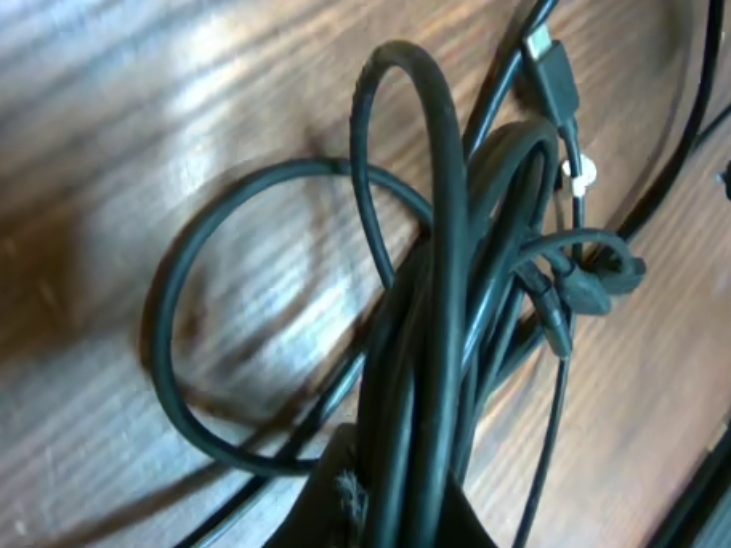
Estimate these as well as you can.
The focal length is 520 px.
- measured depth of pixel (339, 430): 9.1 centimeters
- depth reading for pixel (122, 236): 10.1 centimeters
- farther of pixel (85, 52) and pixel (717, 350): pixel (717, 350)
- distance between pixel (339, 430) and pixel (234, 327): 4.0 centimeters
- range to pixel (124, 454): 11.2 centimeters
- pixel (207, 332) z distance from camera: 11.5 centimeters
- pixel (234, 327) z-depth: 11.8 centimeters
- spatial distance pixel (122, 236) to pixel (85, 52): 3.3 centimeters
